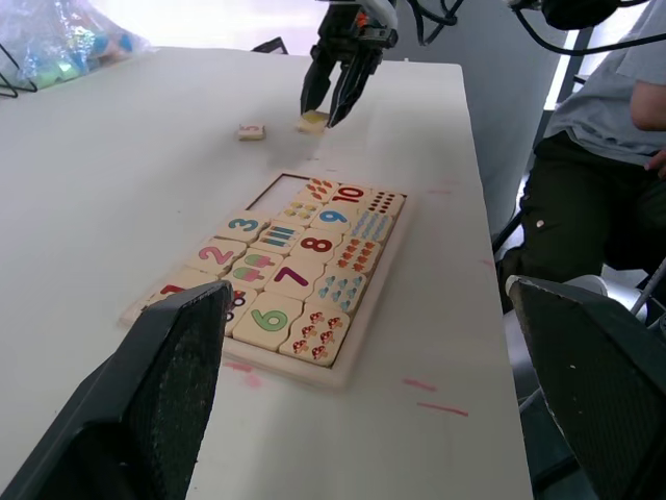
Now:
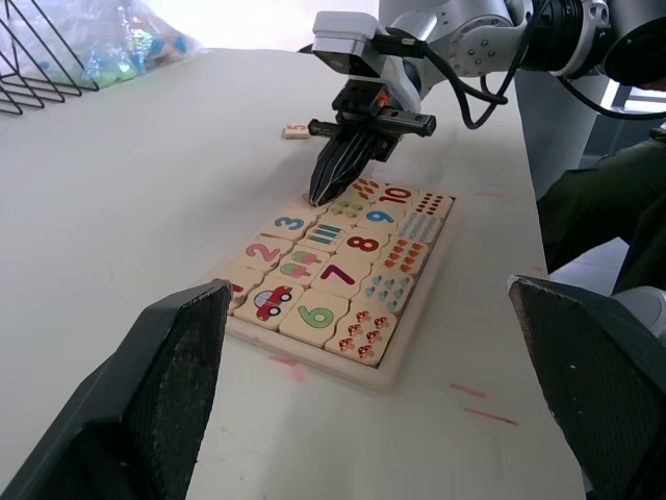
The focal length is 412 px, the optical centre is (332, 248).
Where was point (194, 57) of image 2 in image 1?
[141, 56]
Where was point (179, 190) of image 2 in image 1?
[127, 195]
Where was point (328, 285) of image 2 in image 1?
[281, 288]
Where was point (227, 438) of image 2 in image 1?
hidden
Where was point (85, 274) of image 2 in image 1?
[25, 288]
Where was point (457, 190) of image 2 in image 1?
[408, 187]
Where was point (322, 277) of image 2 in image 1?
[275, 280]
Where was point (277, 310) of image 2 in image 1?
[230, 316]
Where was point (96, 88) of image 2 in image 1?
[34, 88]
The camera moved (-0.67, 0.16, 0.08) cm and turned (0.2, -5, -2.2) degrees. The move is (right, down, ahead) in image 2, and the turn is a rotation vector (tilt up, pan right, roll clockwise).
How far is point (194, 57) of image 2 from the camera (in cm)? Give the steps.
Match in image 1: (141, 56)
Lens distortion: small
Without the rotation = (141, 56) rotated by (-0.2, 5, 2.2) degrees = (190, 58)
Parallax in x = 190 - 194 = -4 px, too small to triangulate
Depth ~ 75.7 cm
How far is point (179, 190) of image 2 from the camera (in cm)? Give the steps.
Match in image 1: (127, 195)
Lens distortion: small
Without the rotation = (127, 195) rotated by (-0.2, 5, 2.2) degrees = (172, 192)
Parallax in x = 172 - 179 = -7 px, too small to triangulate
Depth ~ 34.4 cm
